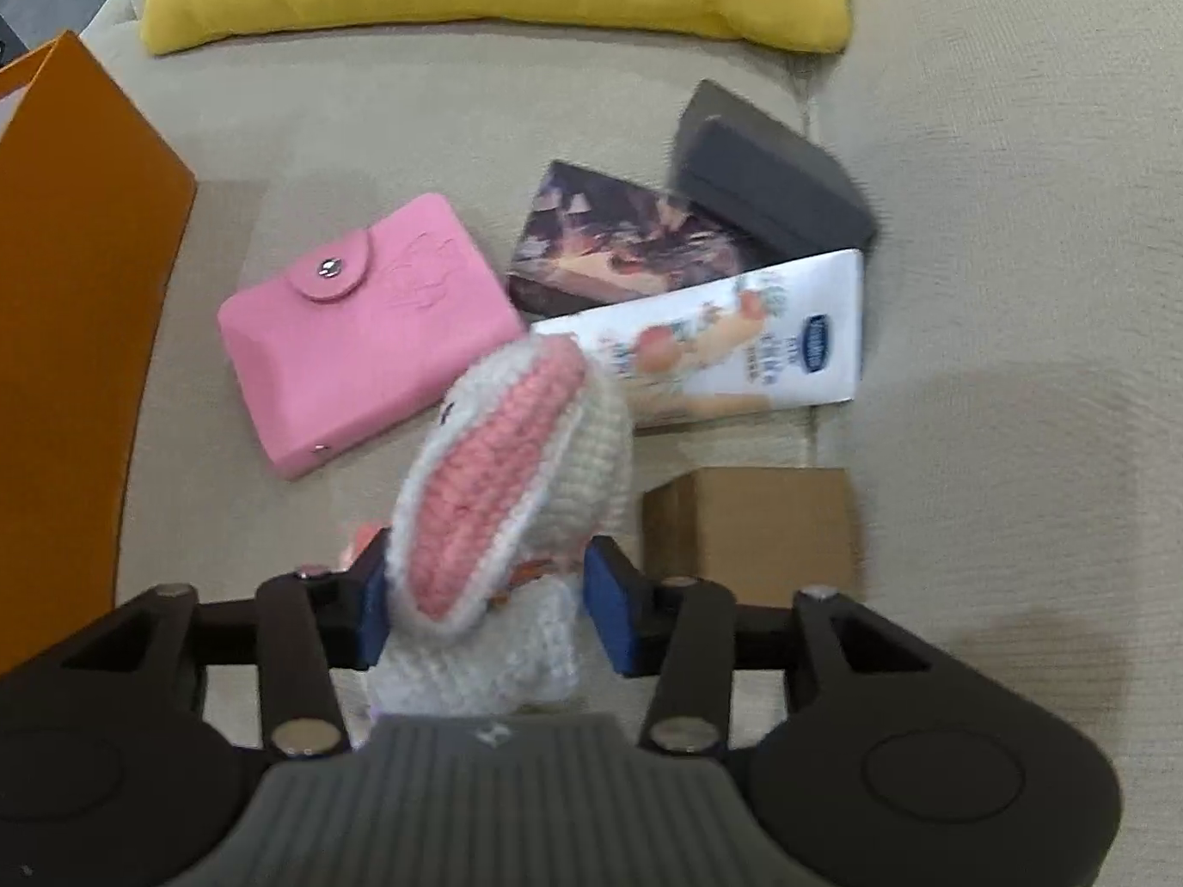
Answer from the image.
[request] If the white cream tube were pulled directly toward the pink wallet, would it move to the left or right in the image?
[reply] Left
[request] If I nudge the white crocheted bunny closer to the white cream tube, which way does it travel in the photo, left or right?
[reply] Right
[request] Does the white cream tube fail to be farther from the lens than the white crocheted bunny?
[reply] No
